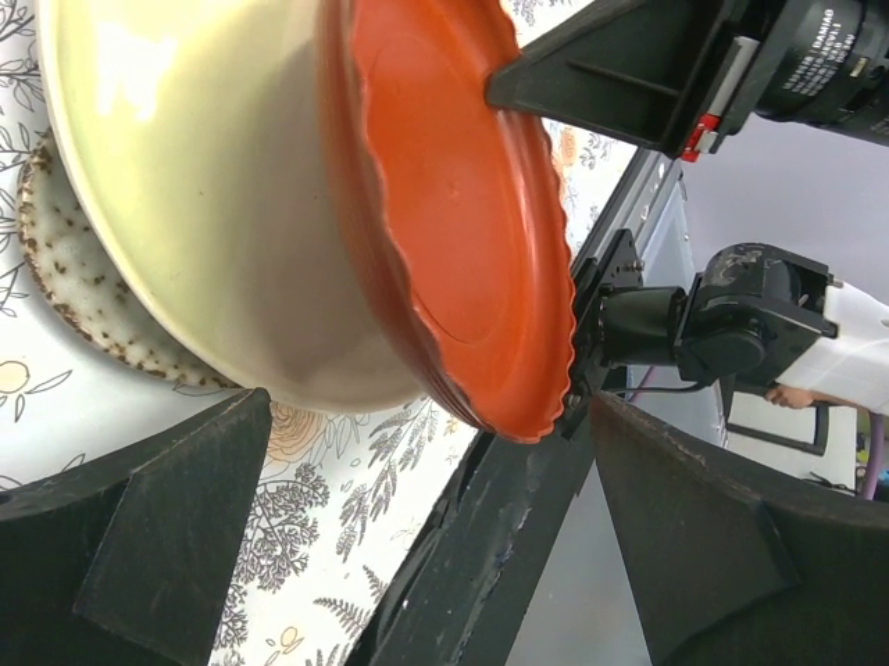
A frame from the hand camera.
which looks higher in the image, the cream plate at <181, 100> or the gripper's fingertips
the cream plate at <181, 100>

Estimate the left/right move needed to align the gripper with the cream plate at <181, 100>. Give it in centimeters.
7.1 cm to the left

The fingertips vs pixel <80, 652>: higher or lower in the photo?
higher

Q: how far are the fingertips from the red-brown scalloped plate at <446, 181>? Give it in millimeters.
82 mm

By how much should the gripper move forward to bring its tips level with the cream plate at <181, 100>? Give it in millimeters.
67 mm

